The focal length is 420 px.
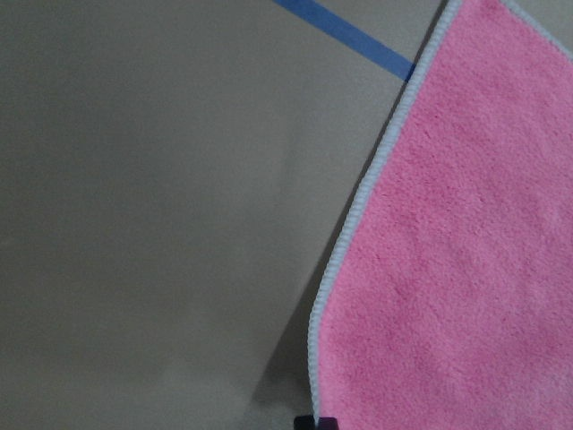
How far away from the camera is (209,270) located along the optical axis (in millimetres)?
173

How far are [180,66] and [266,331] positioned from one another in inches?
4.60

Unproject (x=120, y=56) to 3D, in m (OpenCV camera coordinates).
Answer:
(-0.066, -0.063, 0.164)

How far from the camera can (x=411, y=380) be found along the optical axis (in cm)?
19.3

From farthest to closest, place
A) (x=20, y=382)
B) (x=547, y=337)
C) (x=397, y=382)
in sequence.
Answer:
(x=547, y=337), (x=397, y=382), (x=20, y=382)

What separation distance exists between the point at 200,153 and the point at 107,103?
0.040 meters

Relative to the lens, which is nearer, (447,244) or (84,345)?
(84,345)

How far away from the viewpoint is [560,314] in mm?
217

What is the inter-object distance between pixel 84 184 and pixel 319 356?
4.69 inches

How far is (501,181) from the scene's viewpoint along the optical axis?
20.9cm

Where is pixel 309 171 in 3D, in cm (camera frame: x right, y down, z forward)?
(1.0, -2.0, 18.5)

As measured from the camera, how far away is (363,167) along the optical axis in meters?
0.192

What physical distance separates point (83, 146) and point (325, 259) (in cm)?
11.0

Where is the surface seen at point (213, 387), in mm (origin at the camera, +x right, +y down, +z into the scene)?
(-30, 71, 173)

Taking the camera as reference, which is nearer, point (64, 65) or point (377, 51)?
point (64, 65)

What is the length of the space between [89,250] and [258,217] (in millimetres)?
68

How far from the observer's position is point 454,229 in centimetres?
20.1

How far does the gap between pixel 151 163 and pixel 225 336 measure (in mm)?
77

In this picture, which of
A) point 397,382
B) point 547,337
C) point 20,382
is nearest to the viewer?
point 20,382

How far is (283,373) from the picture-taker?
0.181 metres

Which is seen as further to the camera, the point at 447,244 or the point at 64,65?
the point at 447,244

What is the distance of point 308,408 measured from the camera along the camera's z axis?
0.183 metres

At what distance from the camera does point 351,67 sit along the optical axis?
191 mm
